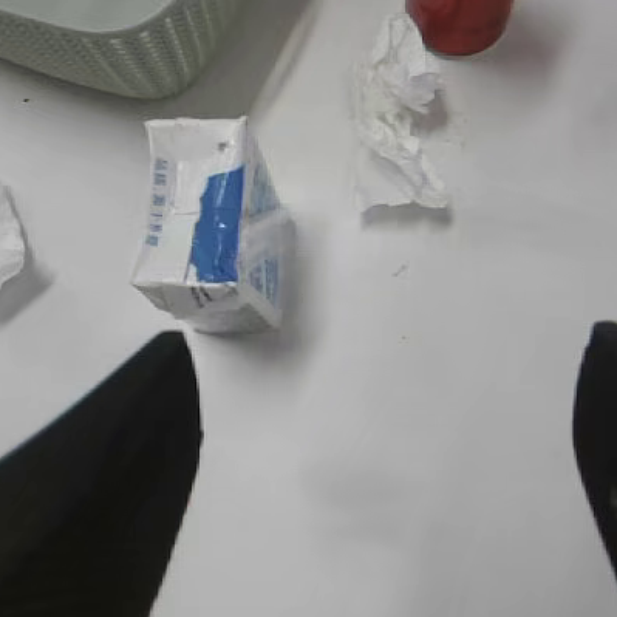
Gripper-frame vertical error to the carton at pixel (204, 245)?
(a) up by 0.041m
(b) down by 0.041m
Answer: (b)
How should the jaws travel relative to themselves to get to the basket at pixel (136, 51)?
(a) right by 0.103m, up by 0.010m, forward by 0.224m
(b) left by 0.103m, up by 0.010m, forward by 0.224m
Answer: (b)
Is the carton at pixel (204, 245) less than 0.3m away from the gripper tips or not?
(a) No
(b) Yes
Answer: (b)
